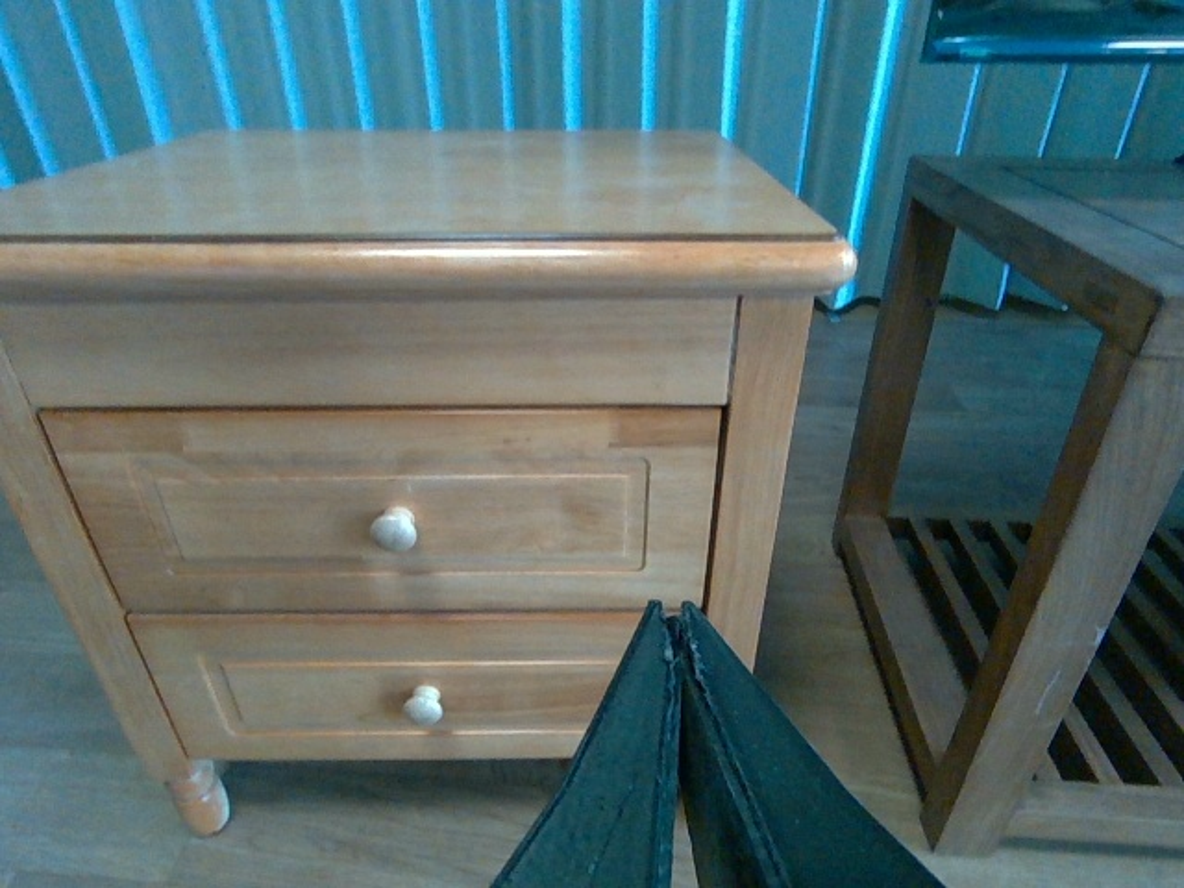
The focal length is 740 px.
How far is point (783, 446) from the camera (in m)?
0.412
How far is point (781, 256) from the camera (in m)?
0.345
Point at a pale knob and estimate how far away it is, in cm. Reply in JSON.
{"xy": [393, 528], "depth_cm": 41.4}
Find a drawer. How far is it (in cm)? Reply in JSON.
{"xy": [548, 509], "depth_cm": 43.1}
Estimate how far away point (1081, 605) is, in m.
0.452
